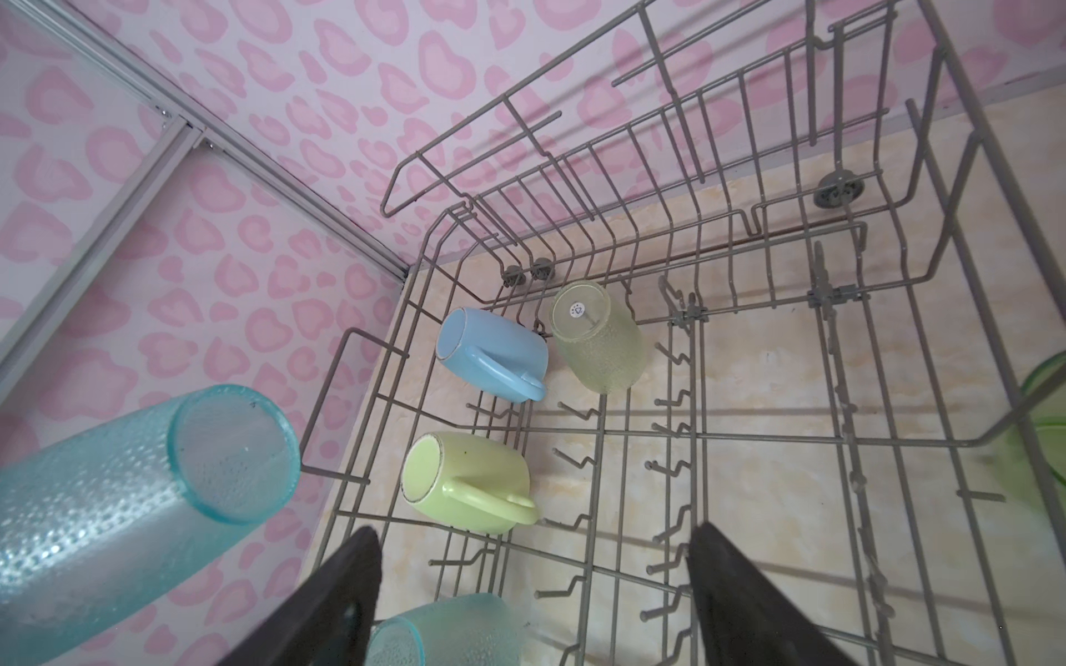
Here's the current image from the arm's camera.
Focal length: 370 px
Input: What would a ruler say the light-blue mug at <490, 357> is, lengthwise?
Output: 11.8 cm
Input: Taking depth into account, what's the distance between the teal cup at <115, 501> and the upturned beige cup at <597, 340>?
Output: 26.3 cm
Input: Work out how long the upturned beige cup at <597, 340> is.
Output: 10.5 cm
Input: I need the width of the upturned beige cup at <597, 340>.
Output: 6.7 cm
Input: What does the light-blue mug at <490, 357> measure across?
Output: 7.4 cm
Input: Longest side of the pale-yellow mug at <467, 484> — how long?
Output: 12.3 cm
